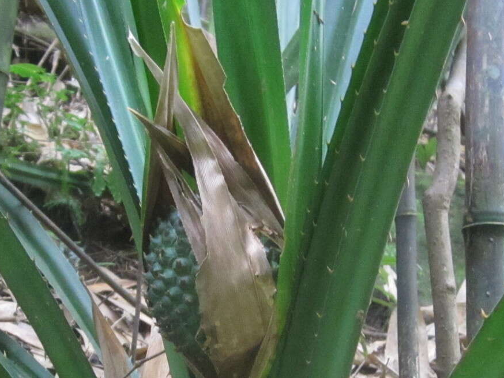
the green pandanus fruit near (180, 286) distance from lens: 0.901 m
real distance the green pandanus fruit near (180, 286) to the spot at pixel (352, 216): 0.163 m
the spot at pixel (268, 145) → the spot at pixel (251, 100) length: 0.040 m
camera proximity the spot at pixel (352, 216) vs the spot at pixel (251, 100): the spot at pixel (352, 216)
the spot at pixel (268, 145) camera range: 0.952 m
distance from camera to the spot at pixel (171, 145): 0.896 m
